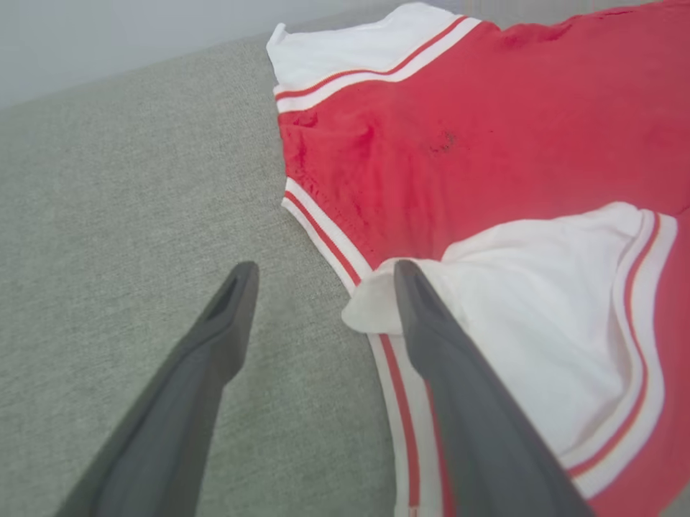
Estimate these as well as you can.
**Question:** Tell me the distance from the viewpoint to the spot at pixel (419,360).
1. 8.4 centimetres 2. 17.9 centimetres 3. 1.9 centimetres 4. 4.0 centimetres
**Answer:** 1

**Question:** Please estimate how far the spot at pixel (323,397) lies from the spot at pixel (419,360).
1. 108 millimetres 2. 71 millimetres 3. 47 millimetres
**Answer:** 2

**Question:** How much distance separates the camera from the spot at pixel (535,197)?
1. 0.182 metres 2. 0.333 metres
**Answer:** 1

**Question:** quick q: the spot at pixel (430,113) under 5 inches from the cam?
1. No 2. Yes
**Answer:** 1

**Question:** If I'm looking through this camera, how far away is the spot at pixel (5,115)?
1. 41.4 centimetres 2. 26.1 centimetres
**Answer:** 2

